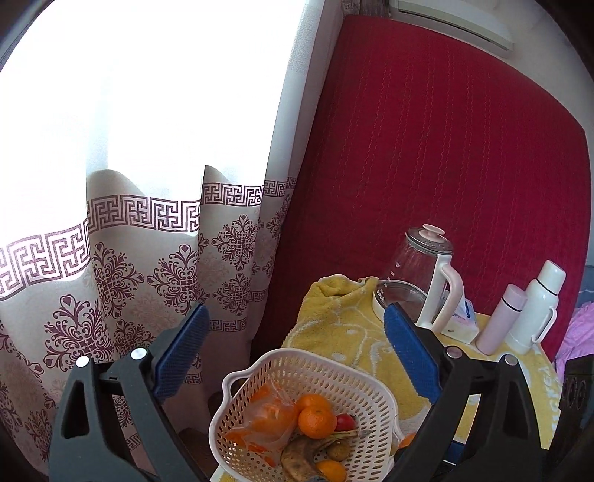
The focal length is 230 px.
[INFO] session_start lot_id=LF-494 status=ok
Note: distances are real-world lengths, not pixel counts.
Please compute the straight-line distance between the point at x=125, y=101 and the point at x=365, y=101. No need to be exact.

35 inches

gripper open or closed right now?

The gripper is open, with its two blue-padded fingers well apart.

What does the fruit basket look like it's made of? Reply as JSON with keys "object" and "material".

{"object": "fruit basket", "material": "plastic"}

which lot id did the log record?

The log recorded lot id LF-494.

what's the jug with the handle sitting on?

It's on a surface covered with a yellow patterned cloth.

